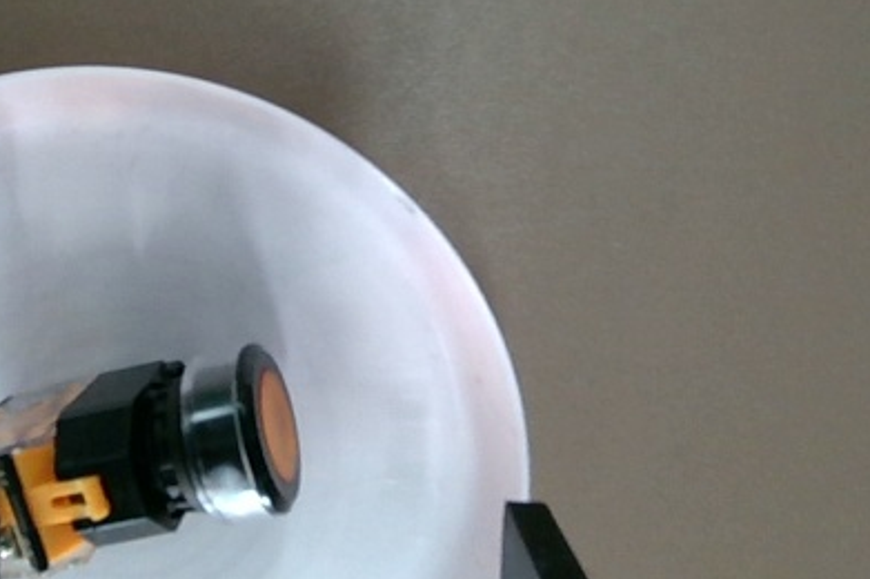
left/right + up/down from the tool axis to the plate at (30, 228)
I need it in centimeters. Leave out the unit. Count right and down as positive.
(-5.3, -5.1)
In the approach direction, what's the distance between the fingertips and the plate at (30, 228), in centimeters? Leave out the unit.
3.8
